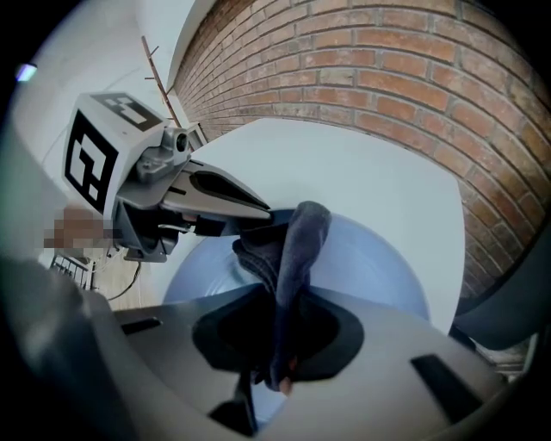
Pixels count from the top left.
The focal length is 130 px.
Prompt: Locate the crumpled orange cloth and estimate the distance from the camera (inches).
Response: Not visible.

